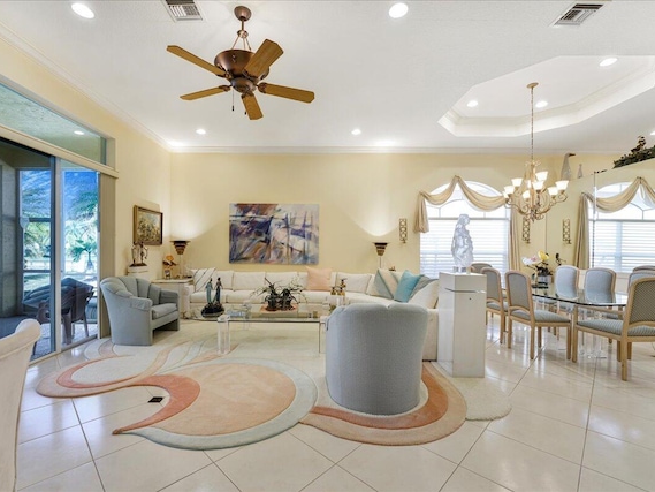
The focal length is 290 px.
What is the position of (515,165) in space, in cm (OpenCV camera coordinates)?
(375, -162, 610)

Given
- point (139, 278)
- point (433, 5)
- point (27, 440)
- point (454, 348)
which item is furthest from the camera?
point (139, 278)

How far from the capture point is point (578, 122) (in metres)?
4.81

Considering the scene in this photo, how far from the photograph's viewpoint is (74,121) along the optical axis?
11.4ft

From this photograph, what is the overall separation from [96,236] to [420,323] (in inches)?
174

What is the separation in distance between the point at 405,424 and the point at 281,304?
2124 mm

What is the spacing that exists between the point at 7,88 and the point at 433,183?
625 cm

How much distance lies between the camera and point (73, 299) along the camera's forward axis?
361 cm

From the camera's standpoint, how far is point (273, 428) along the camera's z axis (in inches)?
80.8

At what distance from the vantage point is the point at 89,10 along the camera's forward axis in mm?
2319

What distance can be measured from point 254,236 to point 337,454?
4.58 meters

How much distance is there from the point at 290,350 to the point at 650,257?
621 cm

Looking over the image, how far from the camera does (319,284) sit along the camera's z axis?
18.0 feet

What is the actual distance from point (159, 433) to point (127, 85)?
3.83 meters

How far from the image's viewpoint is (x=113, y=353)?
3.35 metres

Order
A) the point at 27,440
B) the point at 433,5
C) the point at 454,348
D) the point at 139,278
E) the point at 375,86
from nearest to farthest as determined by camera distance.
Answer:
the point at 27,440 < the point at 433,5 < the point at 454,348 < the point at 375,86 < the point at 139,278

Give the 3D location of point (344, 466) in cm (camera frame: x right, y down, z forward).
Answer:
(10, 131, 175)

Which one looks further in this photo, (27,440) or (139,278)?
(139,278)

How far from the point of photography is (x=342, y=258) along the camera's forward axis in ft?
19.7

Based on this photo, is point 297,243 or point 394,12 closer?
point 394,12

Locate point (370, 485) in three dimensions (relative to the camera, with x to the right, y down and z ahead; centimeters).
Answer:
(23, 132, 162)

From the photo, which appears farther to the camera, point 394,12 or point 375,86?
point 375,86

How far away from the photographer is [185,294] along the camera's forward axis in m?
4.88
